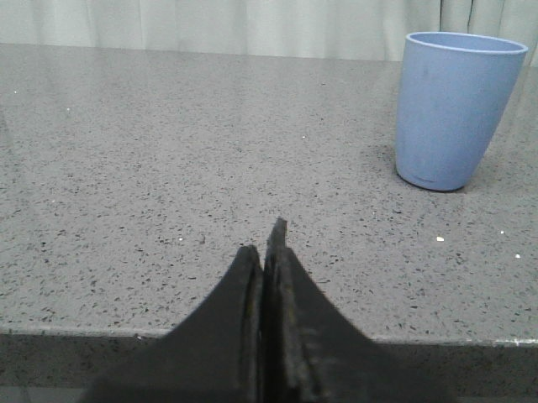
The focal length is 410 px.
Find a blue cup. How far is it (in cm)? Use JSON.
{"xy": [454, 109], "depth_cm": 27.6}
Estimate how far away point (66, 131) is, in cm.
39.1
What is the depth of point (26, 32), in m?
0.738
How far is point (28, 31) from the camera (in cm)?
73.8
